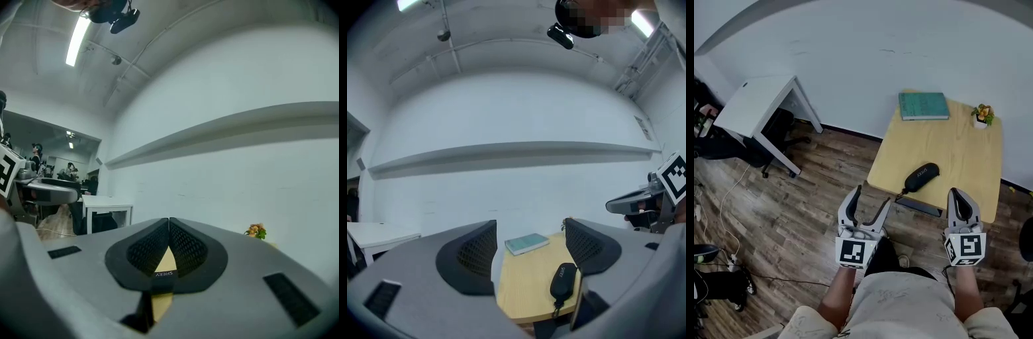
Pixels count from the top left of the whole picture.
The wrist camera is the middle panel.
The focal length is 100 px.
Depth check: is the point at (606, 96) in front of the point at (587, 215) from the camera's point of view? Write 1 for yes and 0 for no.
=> 0
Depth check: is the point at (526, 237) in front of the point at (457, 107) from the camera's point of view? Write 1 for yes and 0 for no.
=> 1
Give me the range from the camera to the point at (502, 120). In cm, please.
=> About 83.9 cm
